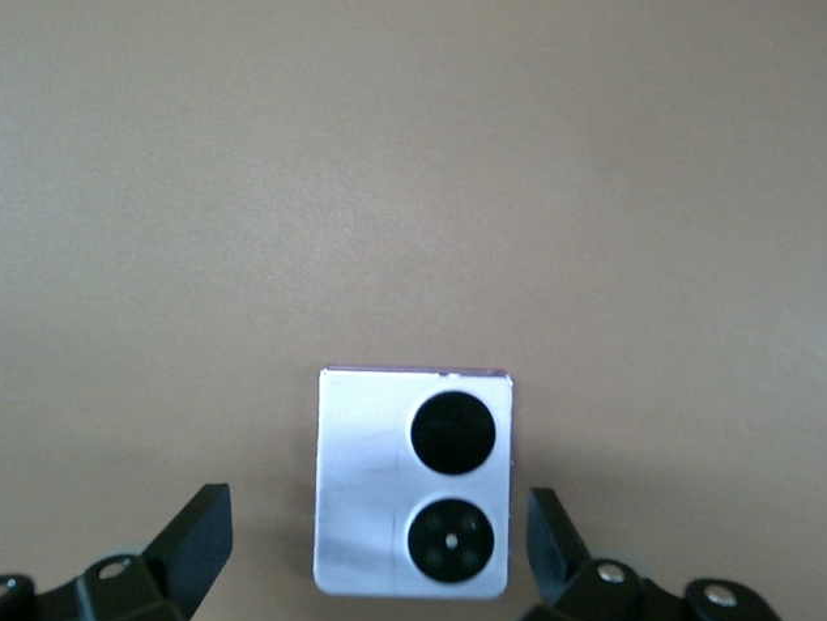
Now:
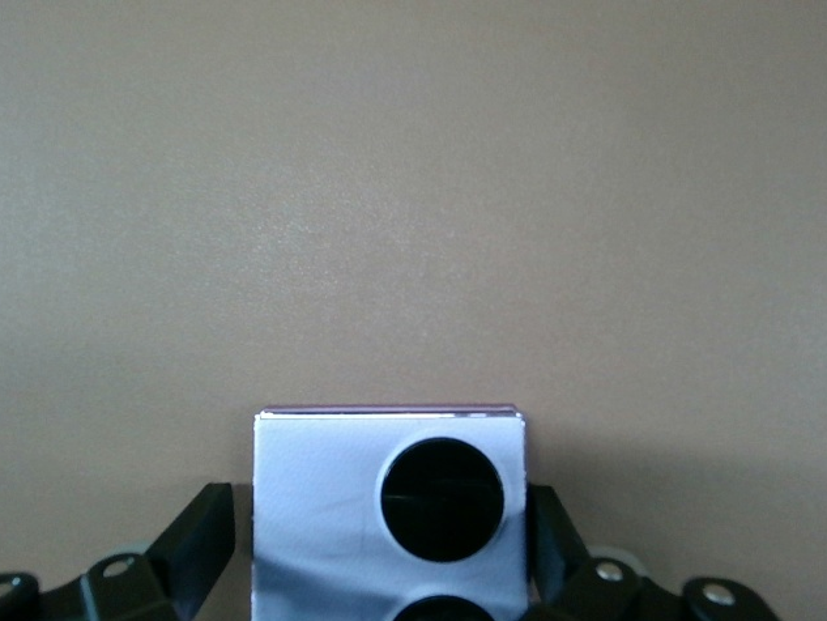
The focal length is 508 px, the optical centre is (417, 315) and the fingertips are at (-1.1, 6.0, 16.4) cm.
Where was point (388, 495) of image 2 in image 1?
[415, 429]
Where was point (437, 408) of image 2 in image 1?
[451, 370]
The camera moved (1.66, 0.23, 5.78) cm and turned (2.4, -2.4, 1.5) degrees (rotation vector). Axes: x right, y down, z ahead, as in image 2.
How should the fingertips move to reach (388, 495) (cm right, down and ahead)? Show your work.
Match in image 1: (415, 429)
Lens distortion: small
Without the rotation = (415, 429) rotated by (-2.4, 2.4, -1.5) degrees = (440, 451)
Disparity in x = 440 - 388 = 52 px
Pixels from centre = 440 - 417 = 23 px
Depth = (focal length × move right - pixels from centre × move ahead) / disparity = (508 × 1.66 - 23 × 5.78) / 52 = (843.28 - 132.94) / 52 = 710.34 / 52 = 13.7 cm
Right of the camera = (x - centre x) × depth / focal length = (388 - 417) × 13.7 / 508 = -0.8 cm
Down from the camera = (y - centre y) × depth / focal length = (495 - 315) × 13.7 / 508 = 4.9 cm
Offset = (right, down, depth) - fingertips = (-0.8, 4.9, 13.7) - (-1.1, 6.0, 16.4) = (0.3, -1.1, -2.7) cm
Between the fingers? maybe
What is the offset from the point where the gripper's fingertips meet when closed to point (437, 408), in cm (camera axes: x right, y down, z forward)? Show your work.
Match in image 1: (451, 370)
Lens distortion: small
Without the rotation = (451, 370) rotated by (-2.4, 2.4, -1.5) degrees = (474, 391)
Disparity in x = 474 - 437 = 37 px
Pixels from centre = 474 - 417 = 57 px
Depth = (focal length × move right - pixels from centre × move ahead) / disparity = (508 × 1.66 - 57 × 5.78) / 37 = (843.28 - 329.46) / 37 = 513.82 / 37 = 13.9 cm
Right of the camera = (x - centre x) × depth / focal length = (437 - 417) × 13.9 / 508 = 0.5 cm
Down from the camera = (y - centre y) × depth / focal length = (408 - 315) × 13.9 / 508 = 2.5 cm
Offset = (right, down, depth) - fingertips = (0.5, 2.5, 13.9) - (-1.1, 6.0, 16.4) = (1.6, -3.5, -2.5) cm
Between the fingers? no
